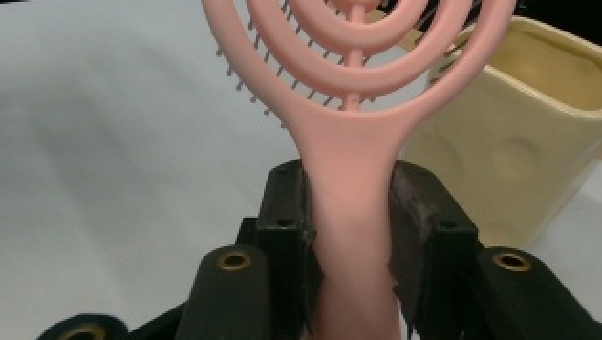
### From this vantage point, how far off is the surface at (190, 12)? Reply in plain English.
Along the camera's viewing axis, the surface at (190, 12) is 0.458 m out.

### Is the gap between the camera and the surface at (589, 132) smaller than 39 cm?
Yes

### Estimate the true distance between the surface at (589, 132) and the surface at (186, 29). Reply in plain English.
The direct distance between the surface at (589, 132) and the surface at (186, 29) works out to 0.373 m.

